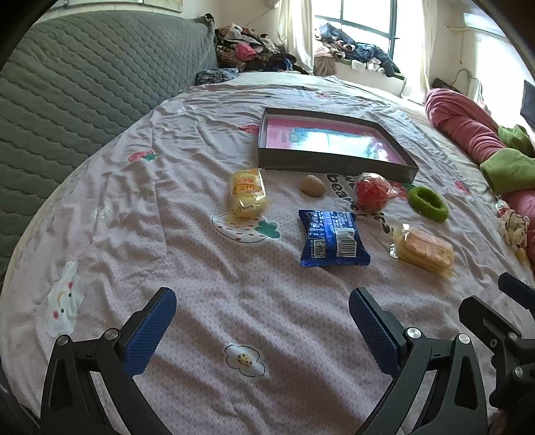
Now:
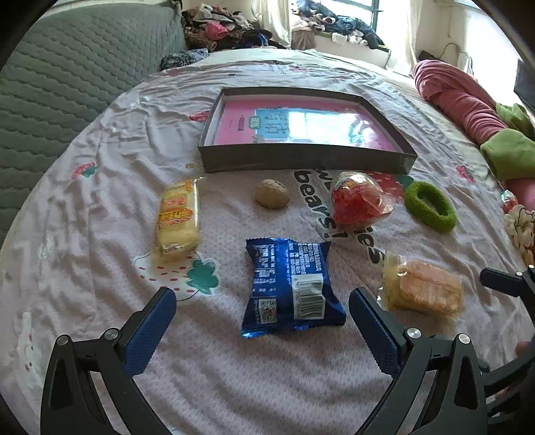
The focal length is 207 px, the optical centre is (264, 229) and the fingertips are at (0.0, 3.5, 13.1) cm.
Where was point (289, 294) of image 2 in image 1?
[333, 237]
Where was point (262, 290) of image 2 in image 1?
[316, 234]
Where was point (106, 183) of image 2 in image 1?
[170, 166]
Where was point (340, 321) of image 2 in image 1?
[366, 262]
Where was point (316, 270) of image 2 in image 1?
[349, 226]
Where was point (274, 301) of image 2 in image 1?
[324, 241]
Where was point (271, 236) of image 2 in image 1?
[315, 210]
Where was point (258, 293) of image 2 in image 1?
[313, 236]
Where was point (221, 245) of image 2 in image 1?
[280, 213]
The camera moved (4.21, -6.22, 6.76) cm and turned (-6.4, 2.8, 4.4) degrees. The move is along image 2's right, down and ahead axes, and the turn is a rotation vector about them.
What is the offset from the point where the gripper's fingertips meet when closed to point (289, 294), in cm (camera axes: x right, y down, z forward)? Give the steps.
Same point in image 1: (333, 237)
Lens distortion: small
With the camera's turn undone = (333, 237) rotated by (6.4, -2.8, -4.4) degrees = (322, 209)
Disparity in y = 209 − 294 = -85 px
Pixels from centre = 209 − 229 = -20 px
Depth = (focal length × move down − pixels from centre × move ahead) ÷ disparity = (207 × (-6.22) − (-20) × 6.76) ÷ (-85) = (-1287.54 − (-135.2)) ÷ (-85) = -1152.34 ÷ (-85) = 13.6 cm
Right of the camera ≈ 1.7 cm
Down from the camera ≈ 4.5 cm
From the fingertips = (right, down, depth) − fingertips = (1.7, 4.5, 13.6) − (0.0, 3.5, 13.1) = (1.7, 1.0, 0.5) cm
Is that point where the fingertips would close? maybe
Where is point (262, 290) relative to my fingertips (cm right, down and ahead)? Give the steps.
Same point in image 1: (316, 234)
Lens distortion: small
With the camera's turn undone = (316, 234) rotated by (6.4, -2.8, -4.4) degrees = (305, 207)
Disparity in y = 207 − 290 = -83 px
Pixels from centre = 207 − 229 = -22 px
Depth = (focal length × move down − pixels from centre × move ahead) ÷ disparity = (207 × (-6.22) − (-22) × 6.76) ÷ (-83) = (-1287.54 − (-148.72)) ÷ (-83) = -1138.82 ÷ (-83) = 13.7 cm
Right of the camera ≈ -0.1 cm
Down from the camera ≈ 4.2 cm
From the fingertips = (right, down, depth) − fingertips = (-0.1, 4.2, 13.7) − (0.0, 3.5, 13.1) = (-0.1, 0.7, 0.6) cm
Is that point where the fingertips would close? yes
